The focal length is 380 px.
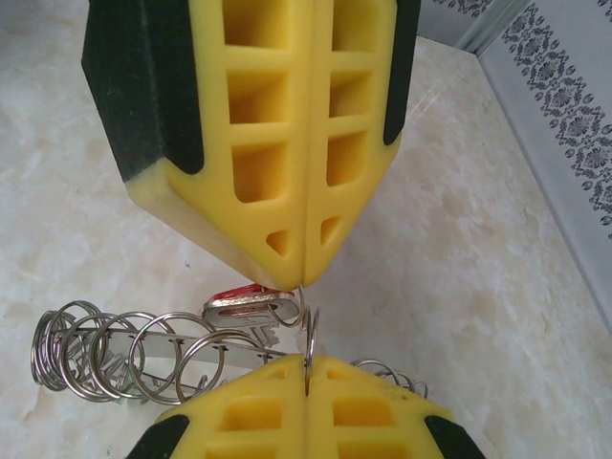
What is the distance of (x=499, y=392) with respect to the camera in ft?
1.23

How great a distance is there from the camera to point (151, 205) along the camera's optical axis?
6.9 centimetres

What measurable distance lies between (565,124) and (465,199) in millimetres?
258

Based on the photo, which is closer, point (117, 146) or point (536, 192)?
point (117, 146)

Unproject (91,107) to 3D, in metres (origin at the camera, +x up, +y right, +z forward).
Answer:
(0.115, -0.196, 0.340)

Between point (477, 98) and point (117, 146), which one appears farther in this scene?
point (477, 98)

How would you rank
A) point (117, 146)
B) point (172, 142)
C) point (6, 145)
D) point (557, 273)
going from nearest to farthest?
1. point (172, 142)
2. point (117, 146)
3. point (6, 145)
4. point (557, 273)

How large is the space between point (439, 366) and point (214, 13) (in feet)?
1.24

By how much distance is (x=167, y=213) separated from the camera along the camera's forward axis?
0.07m

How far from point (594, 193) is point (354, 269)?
1.400 ft

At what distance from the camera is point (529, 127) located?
25.44 inches

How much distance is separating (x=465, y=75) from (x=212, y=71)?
72.0 cm

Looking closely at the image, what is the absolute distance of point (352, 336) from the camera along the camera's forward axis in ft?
1.12

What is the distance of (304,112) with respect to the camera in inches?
2.52

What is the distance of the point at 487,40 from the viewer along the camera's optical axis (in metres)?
0.73

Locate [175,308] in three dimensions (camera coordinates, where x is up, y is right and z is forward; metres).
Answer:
(-0.058, -0.102, 0.292)

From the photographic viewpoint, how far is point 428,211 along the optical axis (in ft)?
1.50

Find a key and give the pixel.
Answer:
(245,306)
